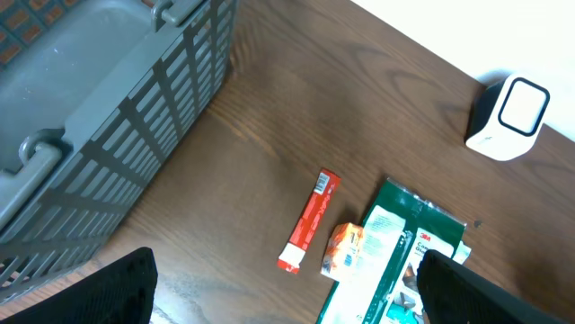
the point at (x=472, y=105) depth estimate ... 0.55 meters.
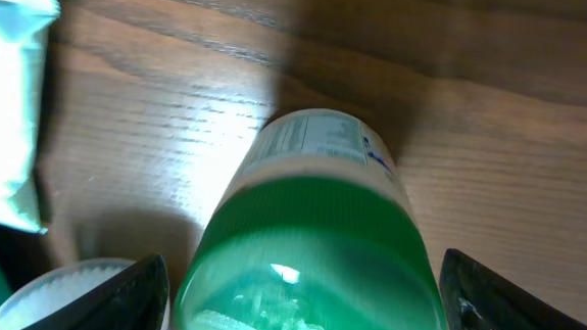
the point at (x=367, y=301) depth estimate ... 0.07 meters.
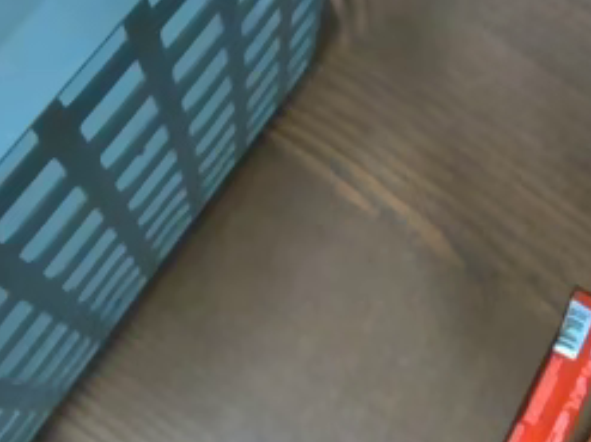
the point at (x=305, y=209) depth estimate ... 0.45 meters.
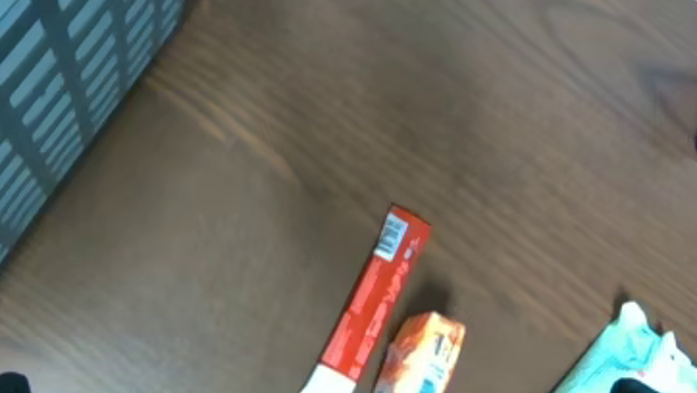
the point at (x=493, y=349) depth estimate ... 0.45 meters.
